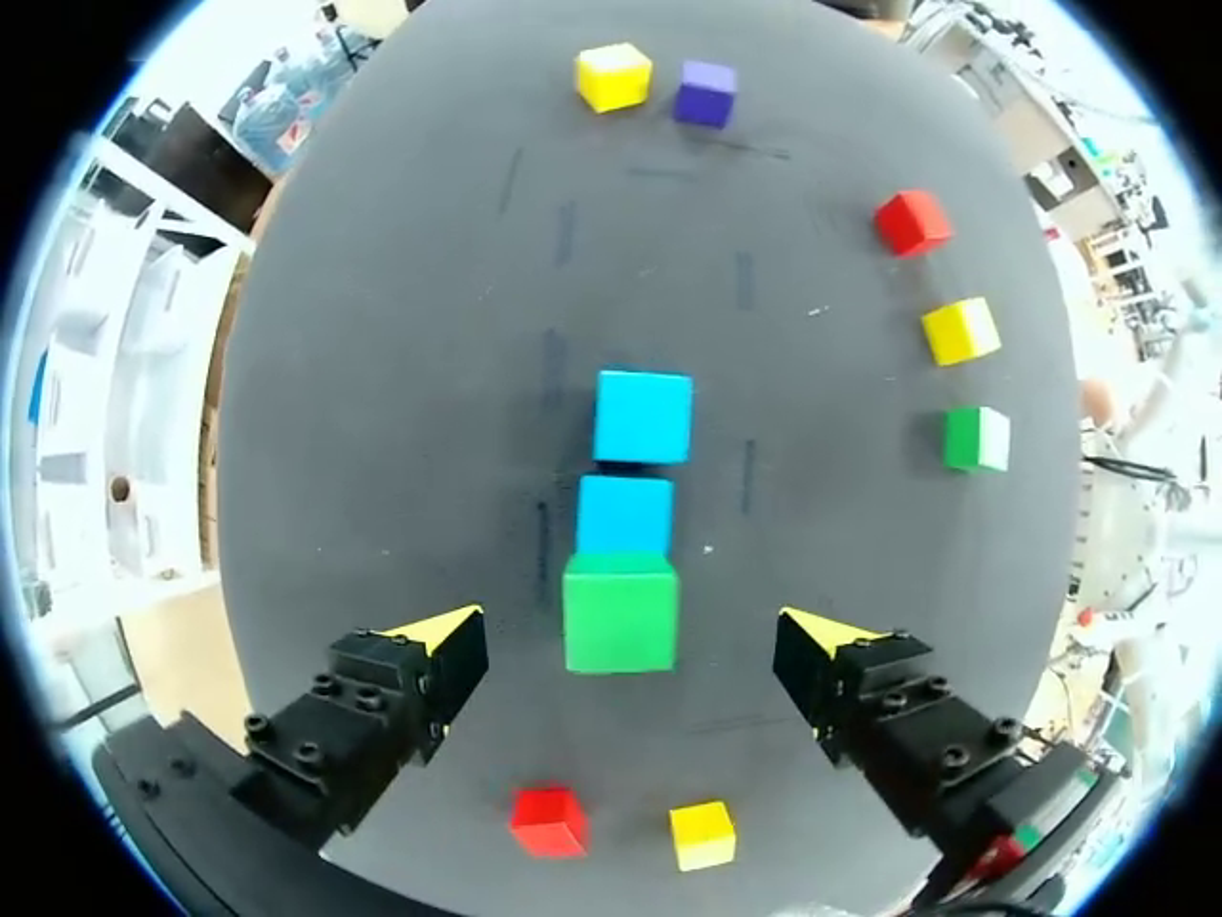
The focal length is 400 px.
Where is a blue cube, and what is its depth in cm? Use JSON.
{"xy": [642, 415], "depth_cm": 13.2}
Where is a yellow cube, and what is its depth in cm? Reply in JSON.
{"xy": [961, 329], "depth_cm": 14.6}
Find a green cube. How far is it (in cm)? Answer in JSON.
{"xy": [621, 597], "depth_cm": 10.3}
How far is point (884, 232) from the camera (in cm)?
16.7
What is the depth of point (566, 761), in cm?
16.1
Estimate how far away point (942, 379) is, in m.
0.173
